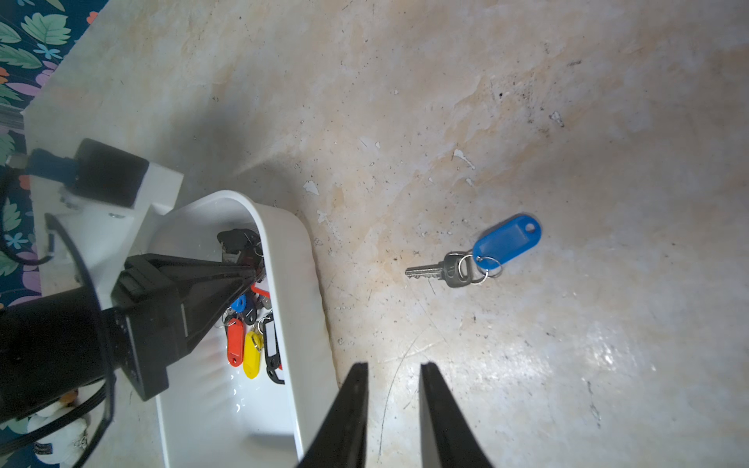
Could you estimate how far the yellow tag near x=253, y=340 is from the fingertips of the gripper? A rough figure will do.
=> 22 cm
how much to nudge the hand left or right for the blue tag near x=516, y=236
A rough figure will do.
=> 9 cm right
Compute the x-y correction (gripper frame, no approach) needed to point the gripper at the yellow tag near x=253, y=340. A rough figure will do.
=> 13 cm left, 13 cm down
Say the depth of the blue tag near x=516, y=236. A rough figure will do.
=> 18 cm
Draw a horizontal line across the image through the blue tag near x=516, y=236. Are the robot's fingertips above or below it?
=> below
